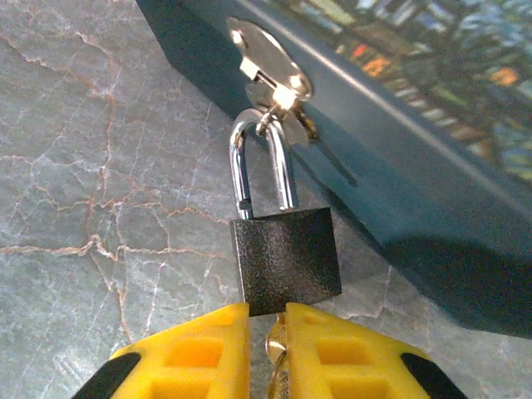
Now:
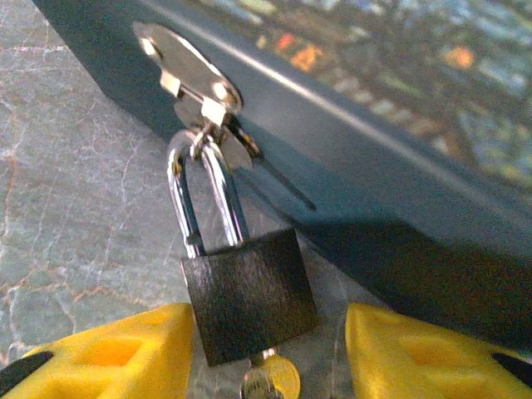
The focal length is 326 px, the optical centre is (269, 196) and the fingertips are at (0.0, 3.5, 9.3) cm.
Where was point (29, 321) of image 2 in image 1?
[132, 230]
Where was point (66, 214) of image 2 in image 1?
[158, 146]
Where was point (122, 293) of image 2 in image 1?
[207, 213]
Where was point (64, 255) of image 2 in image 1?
[158, 180]
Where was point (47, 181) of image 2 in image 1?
[141, 117]
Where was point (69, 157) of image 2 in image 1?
[159, 98]
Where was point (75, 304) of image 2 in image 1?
[168, 220]
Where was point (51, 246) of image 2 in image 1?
[147, 172]
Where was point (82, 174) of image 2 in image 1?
[171, 113]
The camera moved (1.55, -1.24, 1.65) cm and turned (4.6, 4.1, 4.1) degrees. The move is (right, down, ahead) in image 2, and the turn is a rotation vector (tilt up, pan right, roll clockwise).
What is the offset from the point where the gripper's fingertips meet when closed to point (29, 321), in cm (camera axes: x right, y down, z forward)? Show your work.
Same point in image 1: (132, 230)
Lens distortion: small
Without the rotation = (132, 230) rotated by (-4.6, -4.1, -4.1) degrees = (106, 269)
Shift in x = 106 − 29 = 77 px
Pixels from centre = 106 − 269 = -163 px
Depth = (focal length × move right − pixels from centre × move ahead) / shift = (326 × 1.55 − (-163) × 1.65) / 77 = (505.3 − (-268.95)) / 77 = 774.25 / 77 = 10.1 cm
Right of the camera = (x − centre x) × depth / focal length = (29 − 269) × 10.1 / 326 = -7.4 cm
Down from the camera = (y − centre y) × depth / focal length = (321 − 196) × 10.1 / 326 = 3.9 cm
From the fingertips = (right, down, depth) − fingertips = (-7.4, 3.9, 10.1) − (0.0, 3.5, 9.3) = (-7.4, 0.4, 0.8) cm
Between the fingers? no
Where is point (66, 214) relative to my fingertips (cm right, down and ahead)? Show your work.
Same point in image 1: (158, 146)
Lens distortion: small
Without the rotation = (158, 146) rotated by (-4.6, -4.1, -4.1) degrees = (130, 181)
Shift in x = 130 − 66 = 64 px
Pixels from centre = 130 − 269 = -139 px
Depth = (focal length × move right − pixels from centre × move ahead) / shift = (326 × 1.55 − (-139) × 1.65) / 64 = (505.3 − (-229.35)) / 64 = 734.65 / 64 = 11.5 cm
Right of the camera = (x − centre x) × depth / focal length = (66 − 269) × 11.5 / 326 = -7.2 cm
Down from the camera = (y − centre y) × depth / focal length = (214 − 196) × 11.5 / 326 = 0.6 cm
From the fingertips = (right, down, depth) − fingertips = (-7.2, 0.6, 11.5) − (0.0, 3.5, 9.3) = (-7.2, -2.9, 2.2) cm
Between the fingers? no
